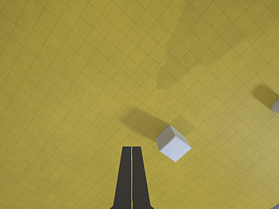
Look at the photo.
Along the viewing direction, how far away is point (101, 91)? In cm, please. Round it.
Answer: 19 cm.
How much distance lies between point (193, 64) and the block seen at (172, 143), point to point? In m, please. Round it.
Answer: 0.10 m.
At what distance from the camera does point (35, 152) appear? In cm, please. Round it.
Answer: 22 cm.
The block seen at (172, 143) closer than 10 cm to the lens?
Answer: No.
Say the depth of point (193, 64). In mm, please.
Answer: 181 mm.
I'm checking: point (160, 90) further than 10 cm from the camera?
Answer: Yes.
